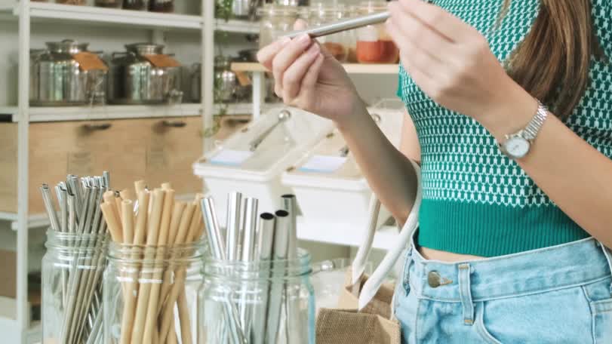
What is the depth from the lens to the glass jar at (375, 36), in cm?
249.8
